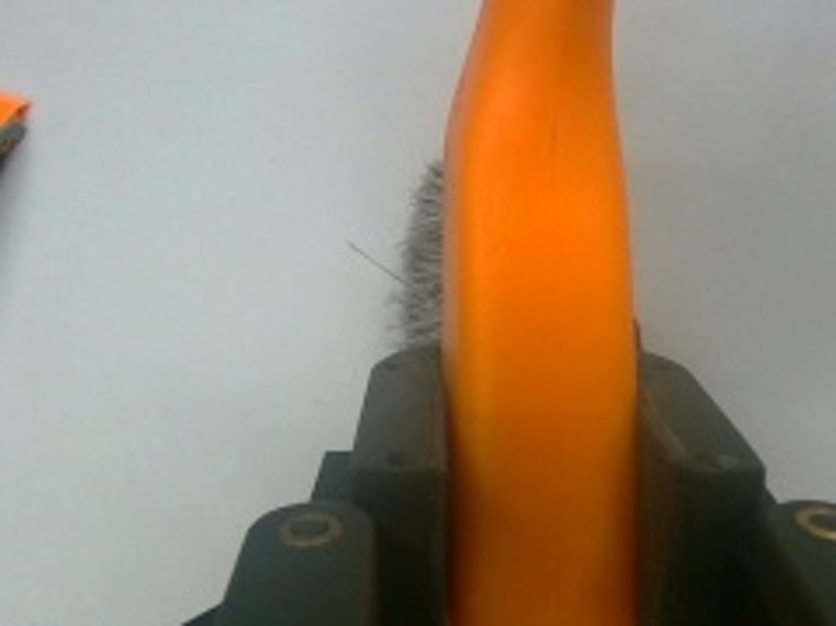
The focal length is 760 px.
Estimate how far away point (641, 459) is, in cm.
8.5
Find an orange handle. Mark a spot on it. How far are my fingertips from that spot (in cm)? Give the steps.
Where the fingertips would meet: pixel (527, 463), depth: about 11.2 cm
Orange handle: pixel (536, 292), depth: about 8.2 cm
Ahead = object depth - fingertip depth = 8.2 - 11.2 = -3.0 cm
Right of the fingertips: about -0.1 cm
Down from the fingertips: about -2.0 cm
Distance = sqrt(ahead^2 + right^2 + down^2) = sqrt((-3.0)^2 + (-0.1)^2 + (-2.0)^2) = 3.6 cm
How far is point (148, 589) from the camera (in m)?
0.167
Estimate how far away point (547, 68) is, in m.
0.080
